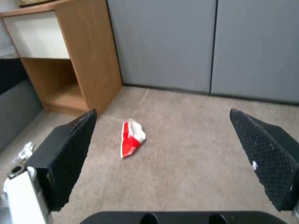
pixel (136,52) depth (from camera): 35.7 inches
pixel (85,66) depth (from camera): 29.3 inches
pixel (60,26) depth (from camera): 24.2 inches
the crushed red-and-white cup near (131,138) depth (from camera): 26.4 inches
